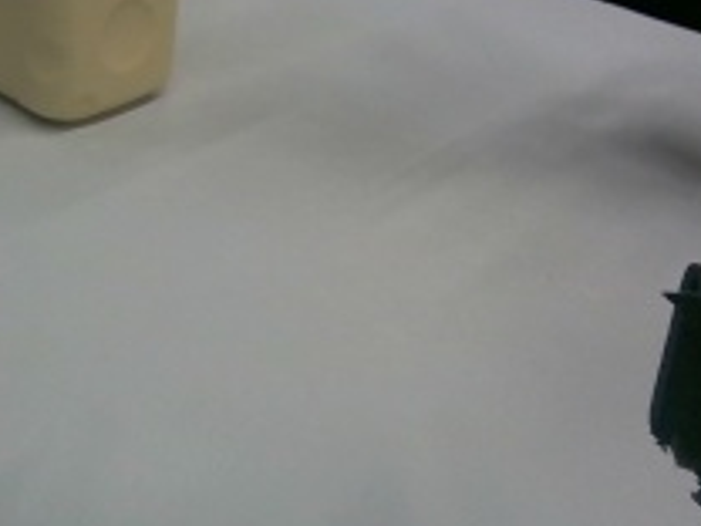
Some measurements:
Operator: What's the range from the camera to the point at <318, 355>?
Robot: Approximately 9.8in.
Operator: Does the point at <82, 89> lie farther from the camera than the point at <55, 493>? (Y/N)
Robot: Y
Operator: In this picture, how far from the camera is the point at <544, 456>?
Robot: 9.3in or so.
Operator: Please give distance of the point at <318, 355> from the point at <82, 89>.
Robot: About 6.5in apart.
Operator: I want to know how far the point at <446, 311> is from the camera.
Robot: I'd say 11.0in.
